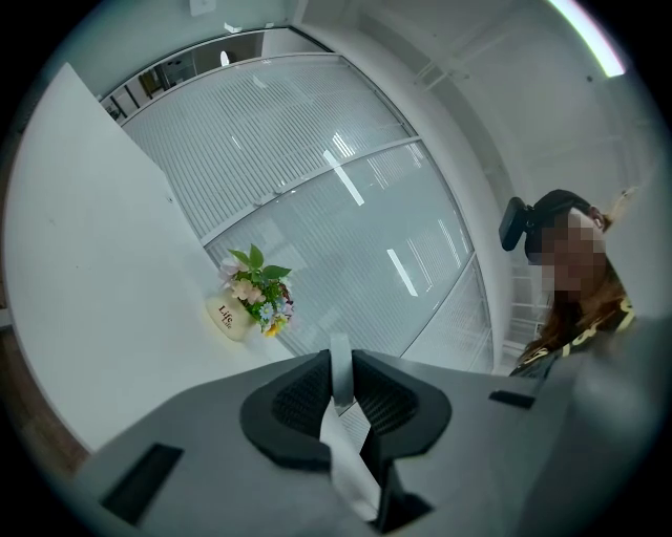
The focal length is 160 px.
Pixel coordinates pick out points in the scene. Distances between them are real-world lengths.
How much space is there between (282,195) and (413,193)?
782 millimetres

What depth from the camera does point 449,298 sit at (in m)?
1.014

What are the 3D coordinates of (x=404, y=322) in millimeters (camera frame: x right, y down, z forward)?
(399, 294, 857)

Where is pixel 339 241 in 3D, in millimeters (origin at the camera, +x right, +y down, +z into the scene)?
(16, -140, 713)

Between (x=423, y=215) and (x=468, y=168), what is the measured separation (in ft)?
3.707

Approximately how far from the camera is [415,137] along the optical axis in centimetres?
90.4

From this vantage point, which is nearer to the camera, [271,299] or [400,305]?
[271,299]

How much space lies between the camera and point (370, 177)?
0.771 m

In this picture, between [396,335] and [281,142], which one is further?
[396,335]

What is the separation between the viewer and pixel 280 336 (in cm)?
62.2

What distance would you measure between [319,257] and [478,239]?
1526 millimetres

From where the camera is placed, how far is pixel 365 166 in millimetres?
762

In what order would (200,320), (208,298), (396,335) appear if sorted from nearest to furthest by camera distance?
1. (200,320)
2. (208,298)
3. (396,335)

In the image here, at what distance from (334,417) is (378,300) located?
0.553m

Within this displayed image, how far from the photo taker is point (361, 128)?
76.7 cm

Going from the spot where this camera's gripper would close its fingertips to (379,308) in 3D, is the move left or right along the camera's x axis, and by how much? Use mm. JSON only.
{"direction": "right", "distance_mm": 216}

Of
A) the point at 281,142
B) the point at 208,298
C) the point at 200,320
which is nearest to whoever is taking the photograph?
the point at 200,320

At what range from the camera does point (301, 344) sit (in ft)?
2.147

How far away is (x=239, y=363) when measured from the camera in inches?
10.70

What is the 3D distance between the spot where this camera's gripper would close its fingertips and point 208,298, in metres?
0.396

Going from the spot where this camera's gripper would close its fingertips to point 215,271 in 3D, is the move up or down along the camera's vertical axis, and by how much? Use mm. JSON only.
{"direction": "up", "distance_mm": 58}

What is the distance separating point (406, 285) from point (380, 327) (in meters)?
0.281

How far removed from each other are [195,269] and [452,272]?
1422 mm

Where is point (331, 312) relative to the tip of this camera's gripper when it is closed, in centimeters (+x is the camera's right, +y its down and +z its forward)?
(-3.1, 12.7, 59.1)

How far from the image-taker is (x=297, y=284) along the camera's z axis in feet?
2.128

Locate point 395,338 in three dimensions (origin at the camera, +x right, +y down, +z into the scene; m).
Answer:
(0.337, 0.378, 0.834)

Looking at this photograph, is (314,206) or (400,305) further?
(400,305)
